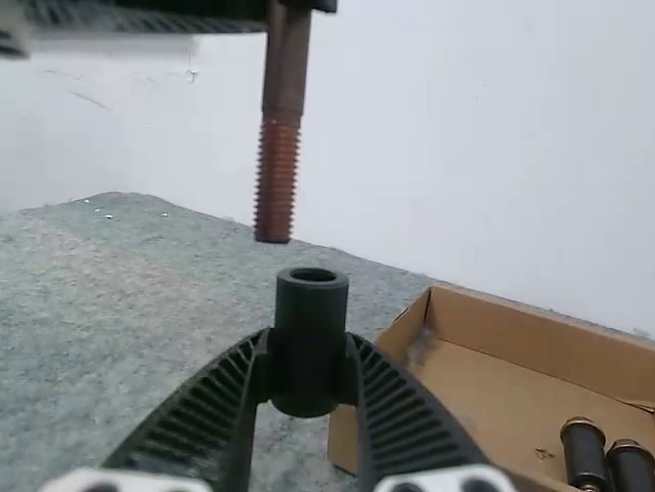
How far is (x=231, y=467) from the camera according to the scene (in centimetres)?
8.0

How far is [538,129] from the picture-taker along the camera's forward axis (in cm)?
40.6

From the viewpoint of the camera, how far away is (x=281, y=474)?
22.4cm

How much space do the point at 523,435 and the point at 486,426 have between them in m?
0.02

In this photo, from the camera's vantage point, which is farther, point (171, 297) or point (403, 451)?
point (171, 297)

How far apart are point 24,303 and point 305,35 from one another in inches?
13.71

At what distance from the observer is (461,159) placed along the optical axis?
441 mm

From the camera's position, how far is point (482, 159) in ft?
1.42

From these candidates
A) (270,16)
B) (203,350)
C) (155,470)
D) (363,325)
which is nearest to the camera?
(155,470)

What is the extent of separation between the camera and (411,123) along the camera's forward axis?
0.46 m

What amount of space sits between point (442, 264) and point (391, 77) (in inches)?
7.63

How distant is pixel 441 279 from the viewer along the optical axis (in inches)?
18.72

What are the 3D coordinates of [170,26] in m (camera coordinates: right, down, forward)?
(-0.038, -0.050, 0.106)

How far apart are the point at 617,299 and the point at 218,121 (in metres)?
0.47

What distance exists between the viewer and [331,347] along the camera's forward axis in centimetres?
11.8

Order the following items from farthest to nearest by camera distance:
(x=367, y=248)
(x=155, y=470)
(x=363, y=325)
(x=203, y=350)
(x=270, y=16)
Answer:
1. (x=367, y=248)
2. (x=363, y=325)
3. (x=203, y=350)
4. (x=270, y=16)
5. (x=155, y=470)

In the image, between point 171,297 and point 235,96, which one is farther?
point 235,96

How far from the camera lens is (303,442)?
0.25 meters

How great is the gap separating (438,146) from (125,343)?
322 mm

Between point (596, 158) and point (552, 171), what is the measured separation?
0.115 feet

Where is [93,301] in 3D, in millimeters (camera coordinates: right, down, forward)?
(-191, 43, 362)

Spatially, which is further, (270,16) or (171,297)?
(171,297)

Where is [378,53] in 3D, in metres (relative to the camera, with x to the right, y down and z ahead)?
(0.040, -0.190, 0.455)
